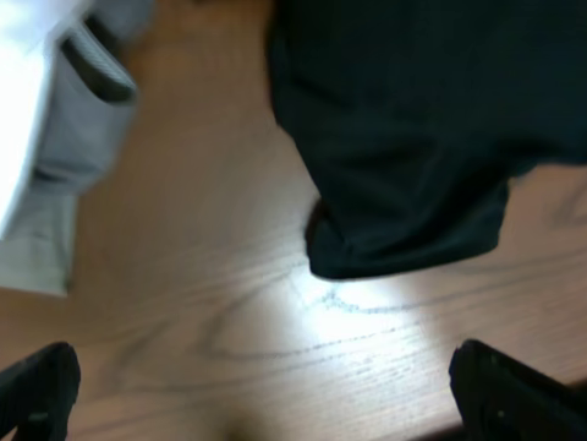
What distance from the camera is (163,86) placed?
275 mm

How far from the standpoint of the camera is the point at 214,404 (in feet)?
1.128

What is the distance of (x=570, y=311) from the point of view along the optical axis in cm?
34.5

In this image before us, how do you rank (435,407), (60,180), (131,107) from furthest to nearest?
(435,407)
(60,180)
(131,107)

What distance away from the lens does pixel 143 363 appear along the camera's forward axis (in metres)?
0.329

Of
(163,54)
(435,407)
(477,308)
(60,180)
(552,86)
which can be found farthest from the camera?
(435,407)

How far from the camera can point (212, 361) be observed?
0.333 metres

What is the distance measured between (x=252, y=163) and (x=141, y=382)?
8.35 inches

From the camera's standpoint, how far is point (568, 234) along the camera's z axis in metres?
0.327

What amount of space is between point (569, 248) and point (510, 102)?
0.425 ft

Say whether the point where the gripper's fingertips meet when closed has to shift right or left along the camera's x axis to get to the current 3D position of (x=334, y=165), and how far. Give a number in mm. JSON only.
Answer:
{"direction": "right", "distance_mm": 35}

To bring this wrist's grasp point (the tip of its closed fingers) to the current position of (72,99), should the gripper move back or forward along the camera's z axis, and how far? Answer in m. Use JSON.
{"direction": "forward", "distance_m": 0.106}

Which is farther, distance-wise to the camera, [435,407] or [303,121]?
[435,407]

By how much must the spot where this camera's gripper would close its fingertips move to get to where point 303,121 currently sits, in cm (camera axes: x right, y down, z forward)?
(1.4, -10.0, 17.3)

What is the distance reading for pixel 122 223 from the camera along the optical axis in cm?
29.7

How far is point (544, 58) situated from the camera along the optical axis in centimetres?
28.8

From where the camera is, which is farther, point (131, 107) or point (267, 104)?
point (267, 104)

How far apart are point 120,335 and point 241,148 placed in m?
0.184

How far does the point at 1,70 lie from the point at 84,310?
199mm

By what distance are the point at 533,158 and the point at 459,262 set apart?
0.093 m

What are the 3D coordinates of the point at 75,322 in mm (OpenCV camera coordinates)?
(-180, 84, 314)

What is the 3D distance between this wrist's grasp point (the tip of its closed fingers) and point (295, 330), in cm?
24.3

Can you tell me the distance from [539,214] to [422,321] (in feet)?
0.404

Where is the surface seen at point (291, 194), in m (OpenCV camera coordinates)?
(-0.002, -0.020, 0.302)

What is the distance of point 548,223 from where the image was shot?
323mm

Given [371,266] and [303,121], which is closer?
[303,121]

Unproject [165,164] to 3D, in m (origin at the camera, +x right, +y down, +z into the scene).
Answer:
(-0.095, -0.041, 0.289)
